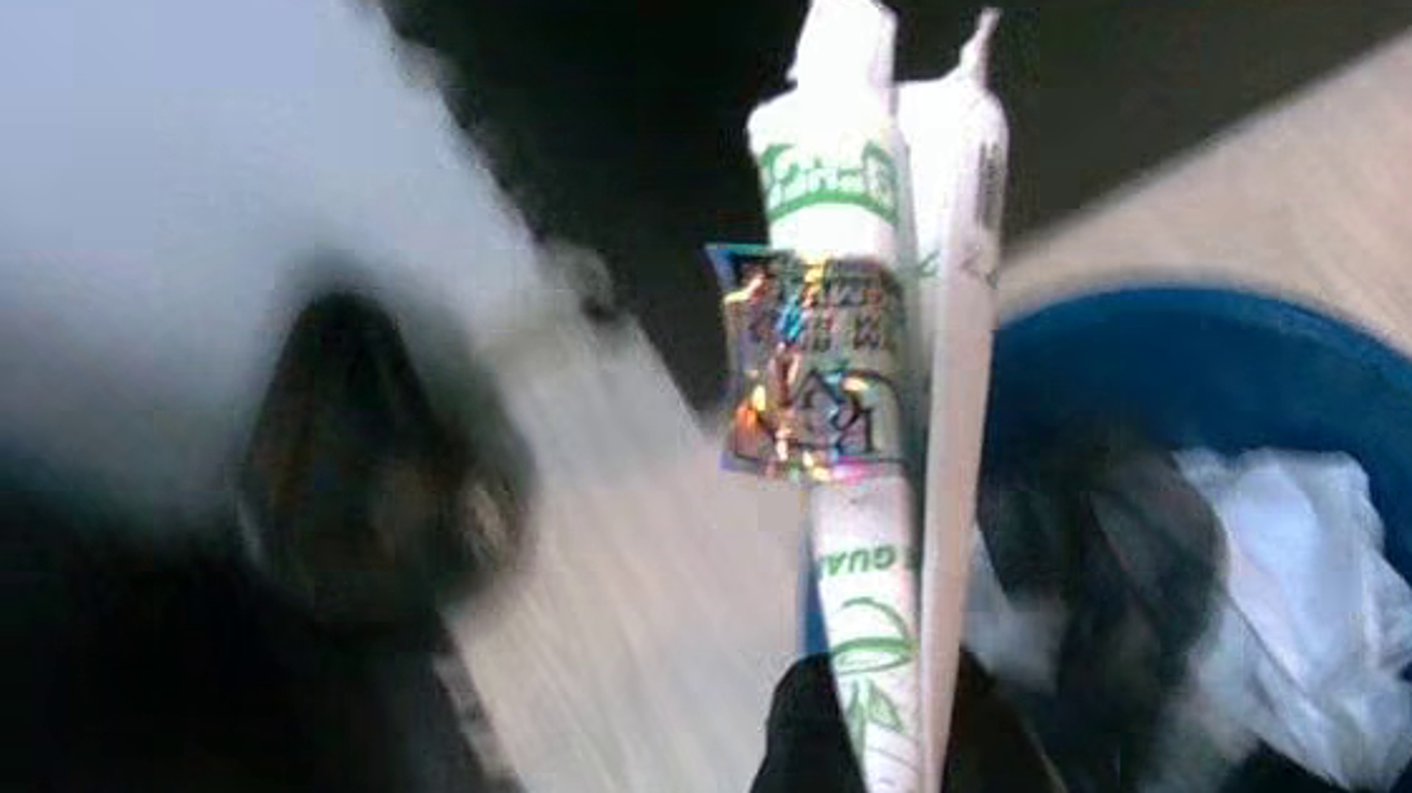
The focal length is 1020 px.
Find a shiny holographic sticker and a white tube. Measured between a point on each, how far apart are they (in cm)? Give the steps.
Shiny holographic sticker: at (811, 323), depth ≈ 8.8 cm
White tube: at (829, 147), depth ≈ 8.8 cm
Difference across the image ≈ 1.6 cm
Depth difference = 8.8 - 8.8 = 0.0 cm
Straight-line distance = √(difference across the image² + depth difference²) = √(1.6² + 0.0²) = 1.6 cm
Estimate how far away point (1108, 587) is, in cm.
49.3
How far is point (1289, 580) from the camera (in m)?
0.492
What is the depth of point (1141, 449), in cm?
48.4
